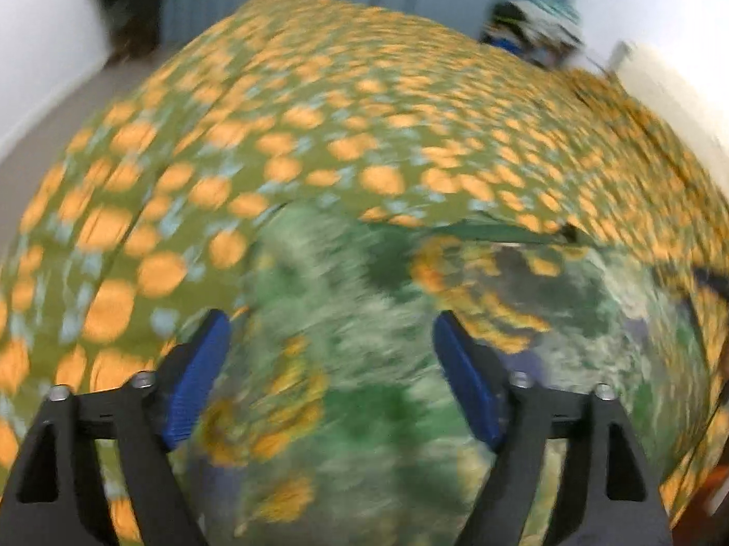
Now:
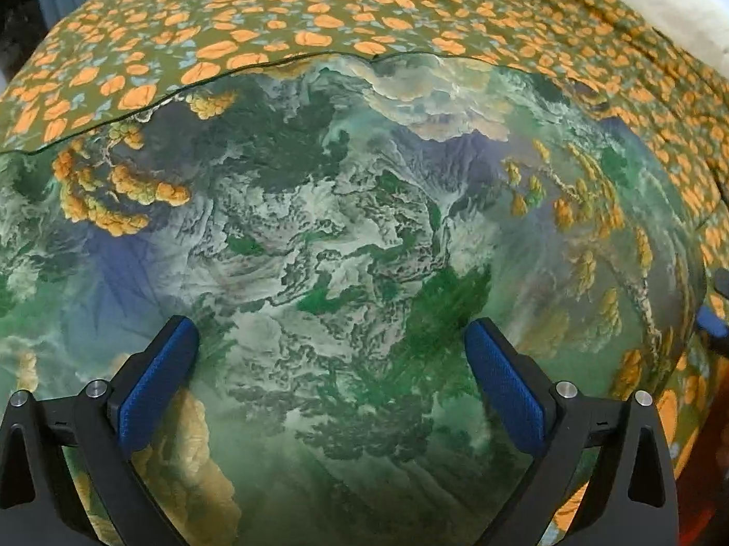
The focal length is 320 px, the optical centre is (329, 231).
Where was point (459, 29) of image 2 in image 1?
[589, 185]
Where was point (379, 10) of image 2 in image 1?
[537, 150]
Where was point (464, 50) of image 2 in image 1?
[595, 212]
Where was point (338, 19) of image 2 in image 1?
[516, 155]
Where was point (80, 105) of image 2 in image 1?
[311, 152]
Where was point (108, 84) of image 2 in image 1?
[339, 143]
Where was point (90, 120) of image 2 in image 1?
[334, 180]
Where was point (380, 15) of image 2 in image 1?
[540, 158]
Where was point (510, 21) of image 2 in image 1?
[613, 172]
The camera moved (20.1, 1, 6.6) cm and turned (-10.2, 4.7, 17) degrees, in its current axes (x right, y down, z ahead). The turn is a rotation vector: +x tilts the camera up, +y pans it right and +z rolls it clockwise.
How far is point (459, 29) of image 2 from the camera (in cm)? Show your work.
Match in image 1: (589, 185)
Lens distortion: too large to triangulate
Depth ≈ 40.4 cm
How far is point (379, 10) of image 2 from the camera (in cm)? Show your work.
Match in image 1: (537, 150)
Lens distortion: too large to triangulate
Depth ≈ 41.5 cm
